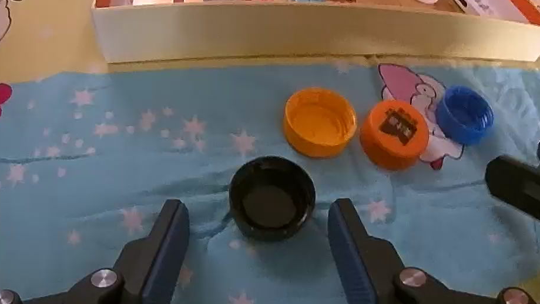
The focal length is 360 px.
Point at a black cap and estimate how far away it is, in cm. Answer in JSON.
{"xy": [272, 200], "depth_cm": 12.9}
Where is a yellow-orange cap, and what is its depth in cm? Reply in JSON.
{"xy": [318, 121], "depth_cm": 15.2}
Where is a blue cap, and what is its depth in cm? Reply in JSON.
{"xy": [465, 114], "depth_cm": 16.4}
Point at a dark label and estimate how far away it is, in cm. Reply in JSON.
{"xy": [396, 130], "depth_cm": 14.5}
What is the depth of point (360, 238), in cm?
9.5
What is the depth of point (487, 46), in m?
0.198
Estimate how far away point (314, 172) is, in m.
0.143
